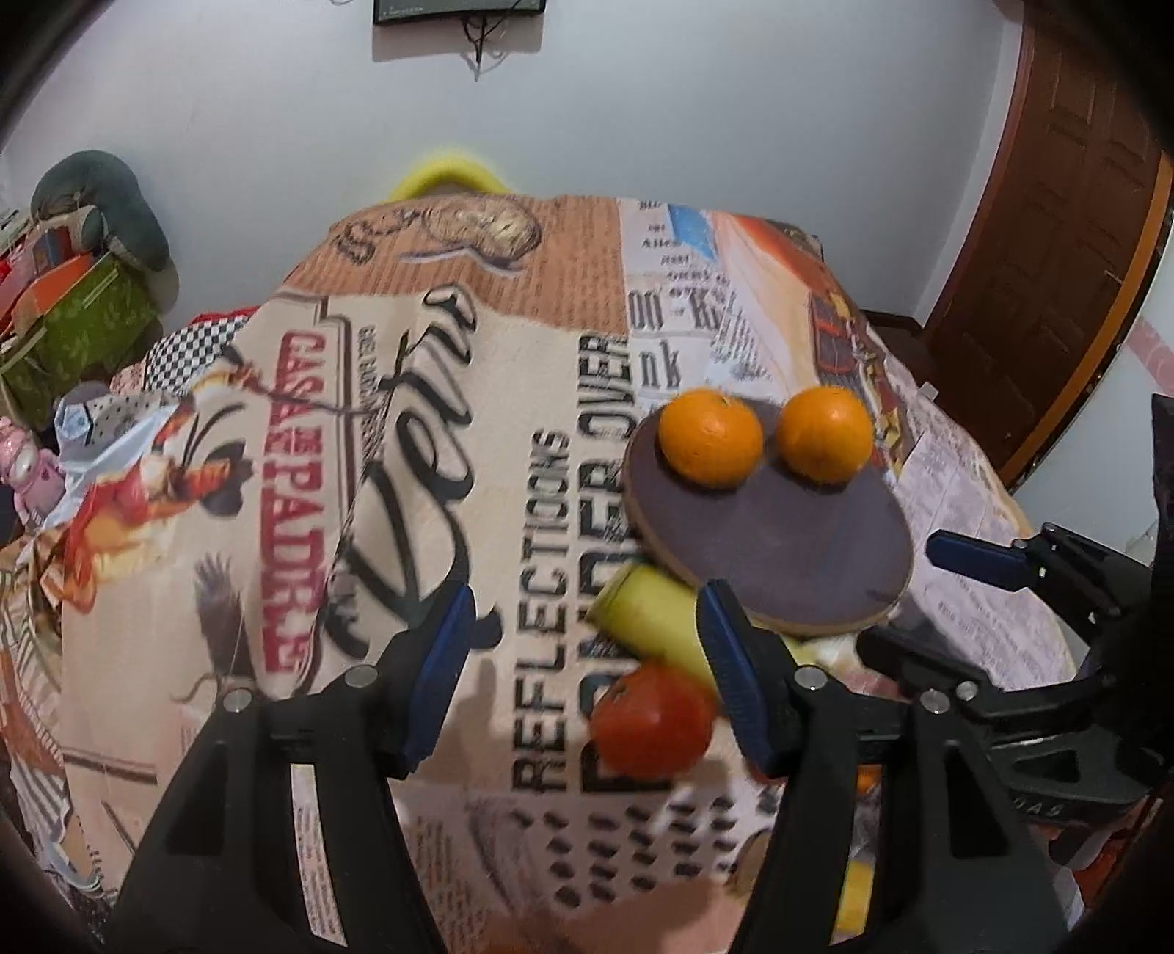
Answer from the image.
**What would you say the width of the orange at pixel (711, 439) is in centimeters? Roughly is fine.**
The span of the orange at pixel (711, 439) from edge to edge is 6 centimeters.

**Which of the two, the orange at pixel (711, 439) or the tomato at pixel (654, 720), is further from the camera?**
As for the orange at pixel (711, 439) and the tomato at pixel (654, 720), the farther away is the orange.

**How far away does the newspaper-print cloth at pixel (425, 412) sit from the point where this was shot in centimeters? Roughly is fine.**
The newspaper-print cloth at pixel (425, 412) has a depth from the camera of 26 centimeters.

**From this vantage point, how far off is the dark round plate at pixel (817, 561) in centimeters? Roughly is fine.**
Looking through the camera, the dark round plate at pixel (817, 561) is about 24 centimeters away.

